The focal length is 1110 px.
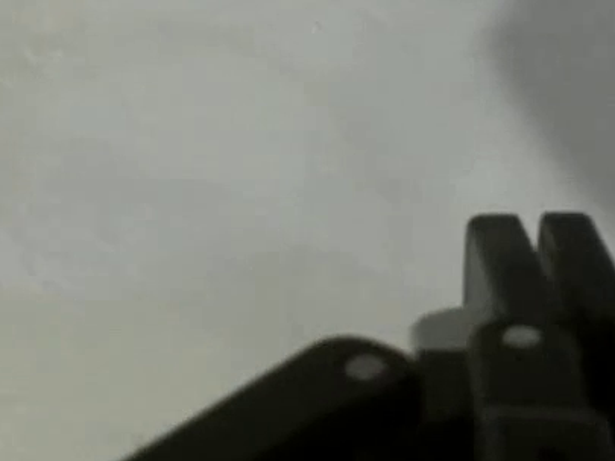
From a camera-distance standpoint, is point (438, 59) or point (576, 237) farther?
point (438, 59)

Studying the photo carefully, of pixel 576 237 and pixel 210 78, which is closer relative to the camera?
pixel 576 237

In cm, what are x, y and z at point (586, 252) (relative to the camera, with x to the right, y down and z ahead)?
(4.0, 0.3, 15.7)

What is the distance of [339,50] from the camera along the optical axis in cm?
30.3

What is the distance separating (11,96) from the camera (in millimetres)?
278

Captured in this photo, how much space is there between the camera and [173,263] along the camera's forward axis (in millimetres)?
279

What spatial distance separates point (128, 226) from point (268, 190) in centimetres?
3.8

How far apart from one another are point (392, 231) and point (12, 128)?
10.1cm

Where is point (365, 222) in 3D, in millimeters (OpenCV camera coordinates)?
(15, -2, 295)

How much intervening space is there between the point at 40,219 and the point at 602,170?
6.18 inches

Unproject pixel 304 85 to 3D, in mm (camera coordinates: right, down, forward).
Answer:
(-1, -39, 299)

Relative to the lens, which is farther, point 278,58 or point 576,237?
point 278,58

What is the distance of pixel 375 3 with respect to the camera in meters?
0.30

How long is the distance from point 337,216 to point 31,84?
85mm

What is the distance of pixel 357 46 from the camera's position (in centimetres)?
30.4

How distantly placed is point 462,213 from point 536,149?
0.03m

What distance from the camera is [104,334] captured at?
0.886 feet

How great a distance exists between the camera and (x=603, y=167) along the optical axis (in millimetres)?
319

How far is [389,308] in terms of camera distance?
11.46 inches

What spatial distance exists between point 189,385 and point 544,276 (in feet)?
0.45

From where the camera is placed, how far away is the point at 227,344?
278 mm
